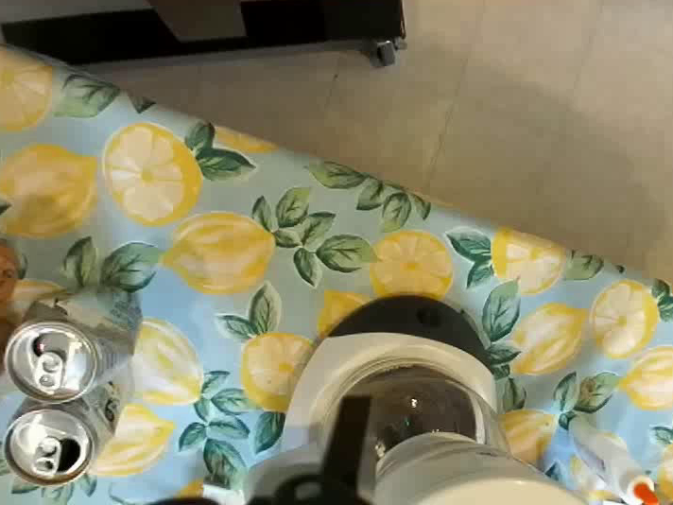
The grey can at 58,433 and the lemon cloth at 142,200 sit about 212 millimeters from each other.
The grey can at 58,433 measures 52 millimeters across.
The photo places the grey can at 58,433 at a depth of 455 millimeters.
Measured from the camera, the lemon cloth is 573 millimeters away.
